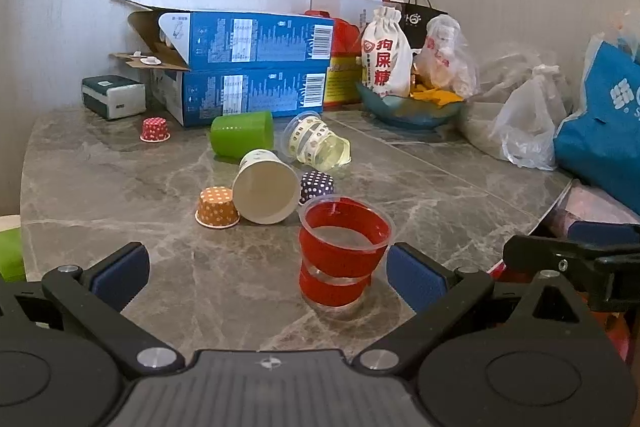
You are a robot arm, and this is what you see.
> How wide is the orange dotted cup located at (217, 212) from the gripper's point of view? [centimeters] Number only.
4.0
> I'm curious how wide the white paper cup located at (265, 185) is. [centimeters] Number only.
7.0
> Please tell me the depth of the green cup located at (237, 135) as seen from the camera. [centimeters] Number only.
51.7
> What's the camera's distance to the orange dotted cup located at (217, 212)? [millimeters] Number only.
382
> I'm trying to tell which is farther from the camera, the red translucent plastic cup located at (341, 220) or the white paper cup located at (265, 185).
white paper cup
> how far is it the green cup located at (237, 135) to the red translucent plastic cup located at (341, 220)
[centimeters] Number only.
25.2
